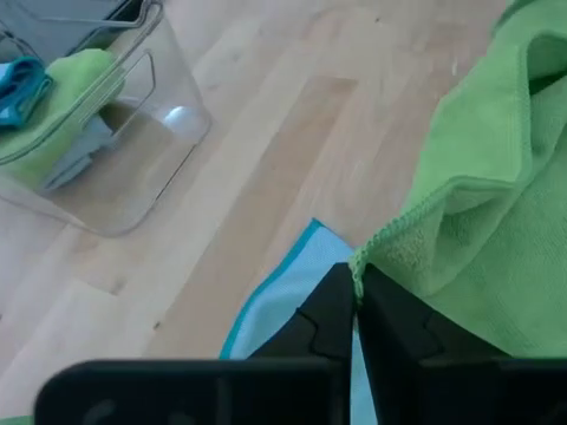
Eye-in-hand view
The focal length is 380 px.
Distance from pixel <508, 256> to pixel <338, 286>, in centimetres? Approximately 16.3 centimetres.
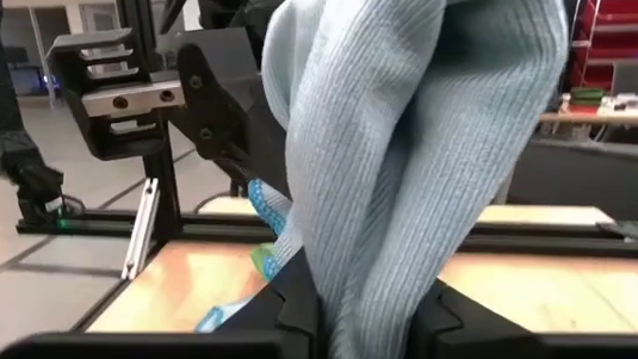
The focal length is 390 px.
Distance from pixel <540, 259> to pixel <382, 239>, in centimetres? Approximately 57.7 centimetres.
